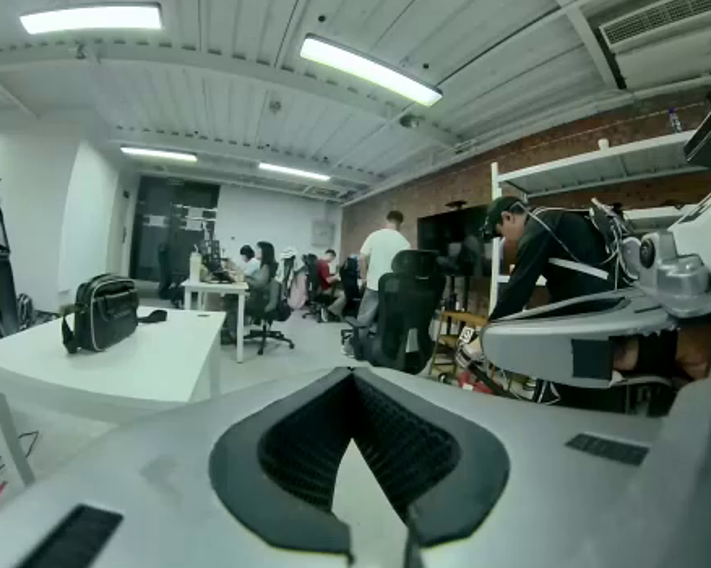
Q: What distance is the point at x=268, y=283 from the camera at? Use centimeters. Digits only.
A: 262
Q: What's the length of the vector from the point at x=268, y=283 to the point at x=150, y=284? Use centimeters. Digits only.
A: 348
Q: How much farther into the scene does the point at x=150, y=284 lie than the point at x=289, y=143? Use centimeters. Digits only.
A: 68
